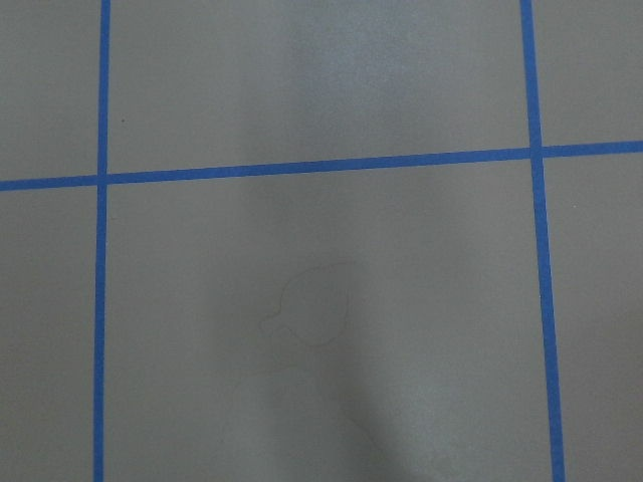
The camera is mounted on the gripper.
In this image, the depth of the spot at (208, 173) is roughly 17.0in.
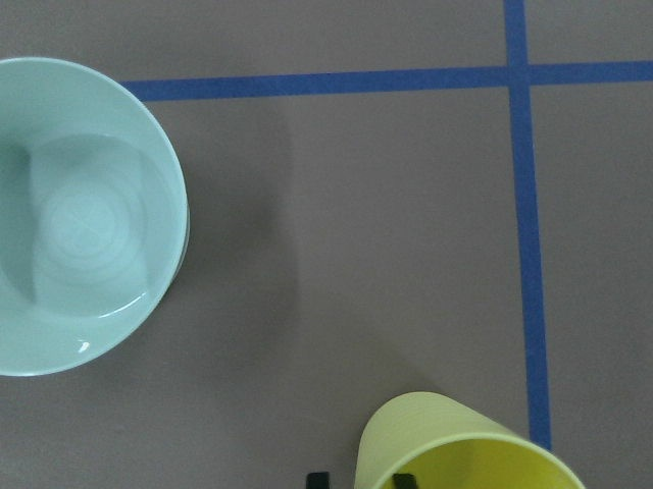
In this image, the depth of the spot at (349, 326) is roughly 8.6in.
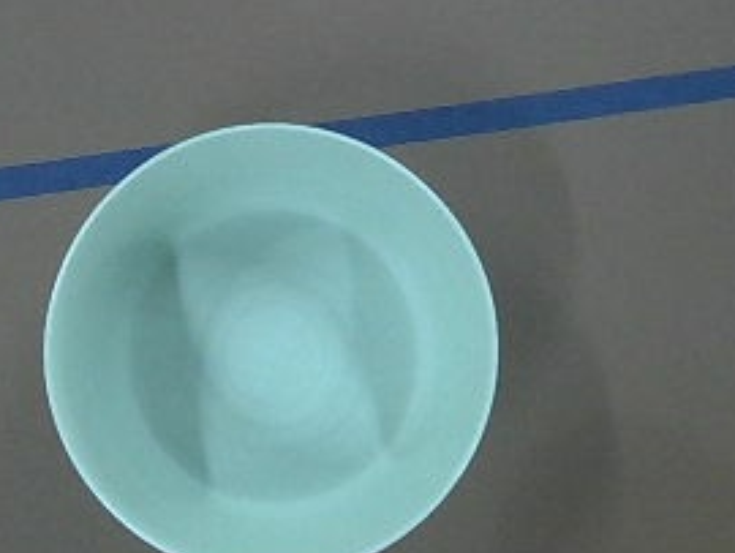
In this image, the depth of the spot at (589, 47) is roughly 15.2in.
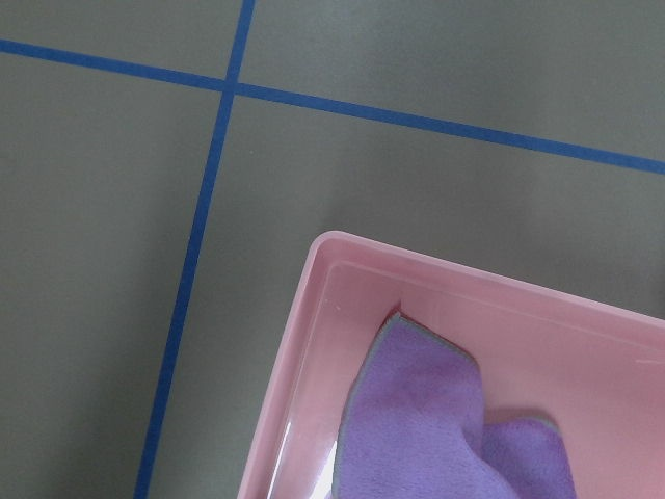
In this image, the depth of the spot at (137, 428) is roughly 14.2in.
